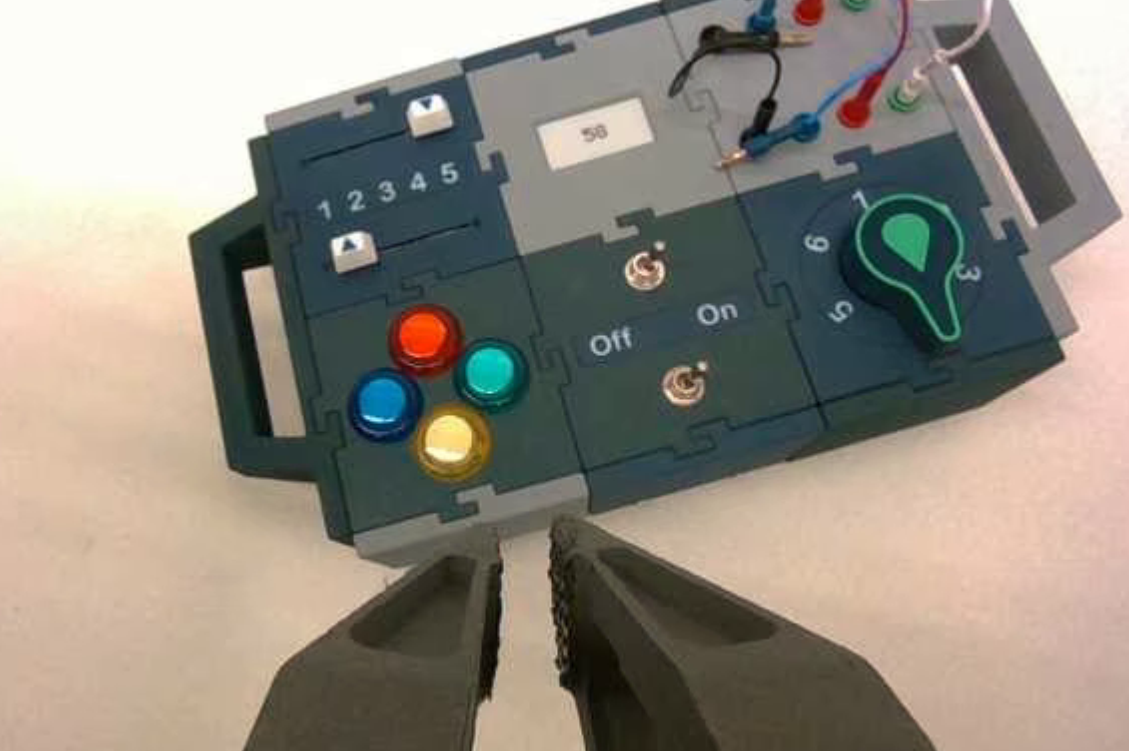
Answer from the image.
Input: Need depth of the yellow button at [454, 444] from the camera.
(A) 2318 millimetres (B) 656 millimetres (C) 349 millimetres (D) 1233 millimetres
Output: C
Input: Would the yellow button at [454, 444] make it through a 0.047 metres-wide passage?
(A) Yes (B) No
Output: A
